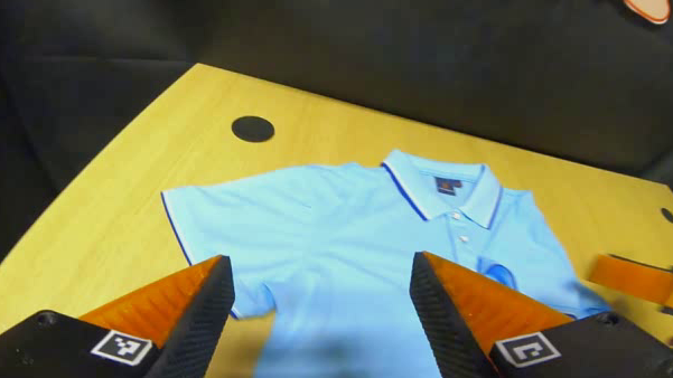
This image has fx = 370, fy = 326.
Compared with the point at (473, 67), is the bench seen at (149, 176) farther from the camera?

no

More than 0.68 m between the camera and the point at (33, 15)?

no

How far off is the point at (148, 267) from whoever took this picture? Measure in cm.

Around 24.9 cm.

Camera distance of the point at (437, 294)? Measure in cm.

Maybe 12.8 cm.

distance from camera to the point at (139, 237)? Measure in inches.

Maybe 10.5 in.

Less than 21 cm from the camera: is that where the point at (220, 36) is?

no

